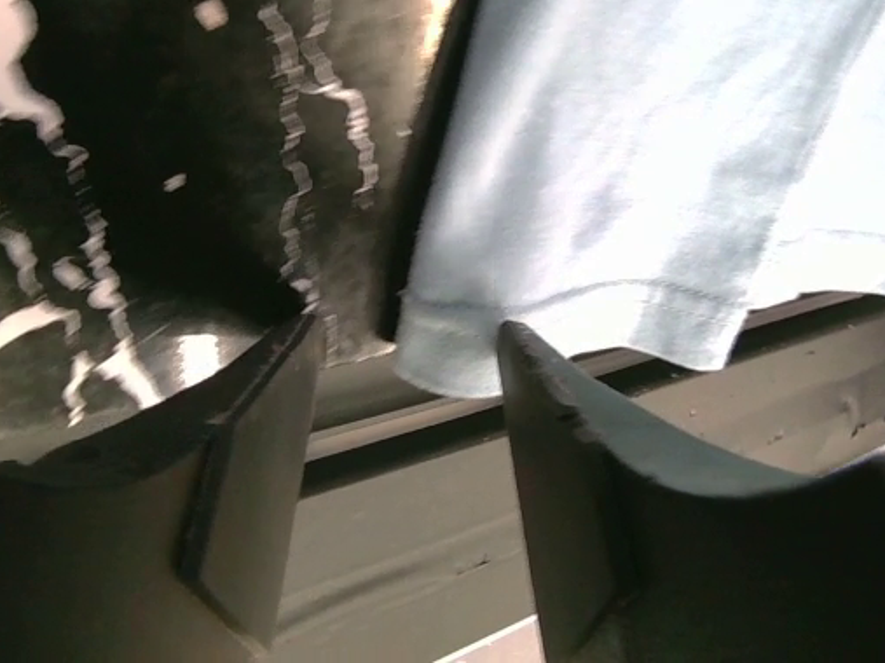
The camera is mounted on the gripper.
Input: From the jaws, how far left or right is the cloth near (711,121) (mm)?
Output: Right by 76 millimeters.
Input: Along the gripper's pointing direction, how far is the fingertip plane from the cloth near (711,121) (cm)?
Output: ~5.2 centimeters.
